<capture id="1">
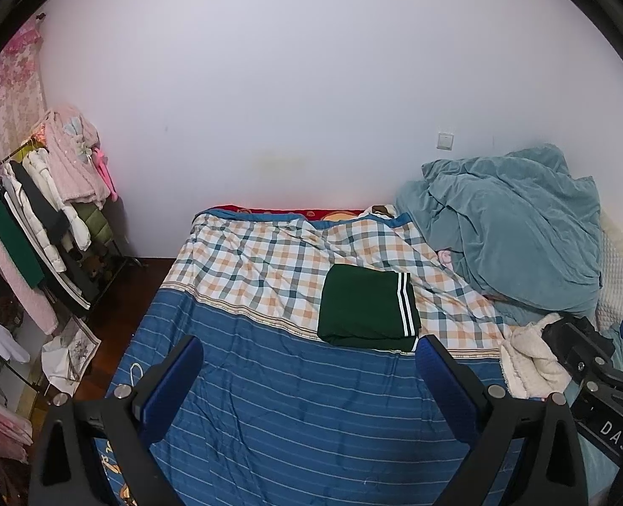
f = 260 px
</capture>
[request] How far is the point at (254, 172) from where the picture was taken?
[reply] In this image, the depth of the point at (254, 172) is roughly 49.0in.
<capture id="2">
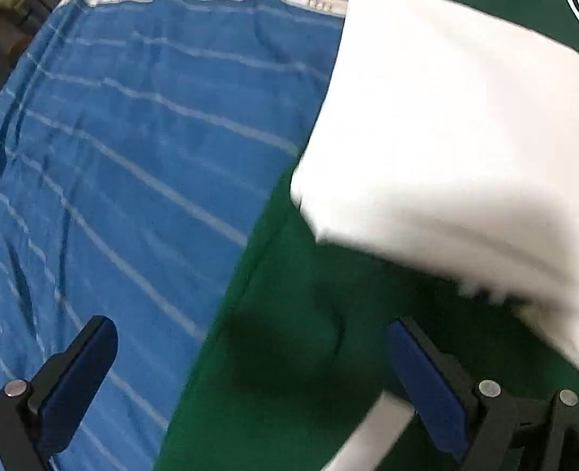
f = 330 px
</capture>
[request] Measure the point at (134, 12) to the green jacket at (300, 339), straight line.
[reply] Between the point at (134, 12) and the green jacket at (300, 339), the distance is 16.7in.
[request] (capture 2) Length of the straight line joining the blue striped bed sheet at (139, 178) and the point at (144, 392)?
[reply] The estimated distance from the point at (144, 392) to the blue striped bed sheet at (139, 178) is 6.2in.
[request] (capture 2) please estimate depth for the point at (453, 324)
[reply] The point at (453, 324) lies at roughly 5.8in from the camera.
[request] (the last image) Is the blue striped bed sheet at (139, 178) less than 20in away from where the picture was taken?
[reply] yes
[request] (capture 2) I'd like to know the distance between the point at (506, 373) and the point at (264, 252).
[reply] The segment joining the point at (506, 373) and the point at (264, 252) has a length of 5.9in.
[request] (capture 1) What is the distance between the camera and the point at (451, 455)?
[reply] Seen from the camera, the point at (451, 455) lies at a depth of 17.5in.
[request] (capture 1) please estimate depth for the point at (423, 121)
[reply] The point at (423, 121) has a depth from the camera of 38.2in.
